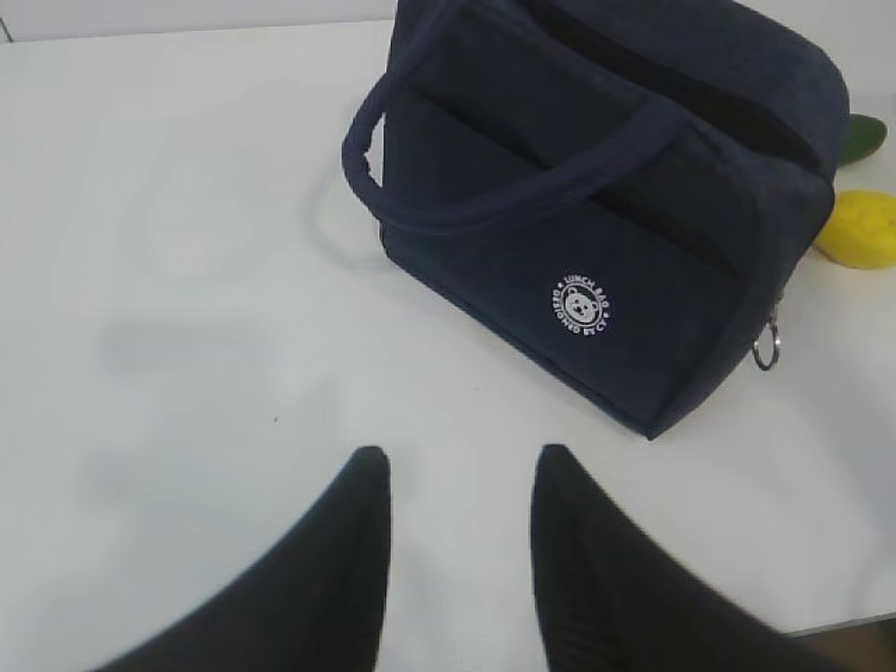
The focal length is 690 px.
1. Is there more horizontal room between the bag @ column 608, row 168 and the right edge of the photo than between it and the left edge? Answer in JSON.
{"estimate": "no"}
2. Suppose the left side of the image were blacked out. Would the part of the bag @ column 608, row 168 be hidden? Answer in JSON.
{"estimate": "no"}
